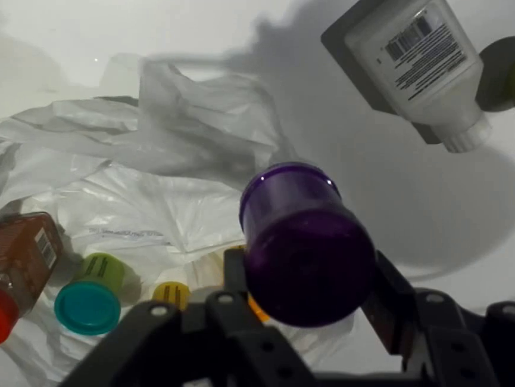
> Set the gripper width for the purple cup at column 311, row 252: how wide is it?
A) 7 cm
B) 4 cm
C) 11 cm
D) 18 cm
B
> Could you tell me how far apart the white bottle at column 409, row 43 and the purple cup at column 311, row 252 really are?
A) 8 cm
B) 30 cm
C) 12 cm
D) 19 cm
D
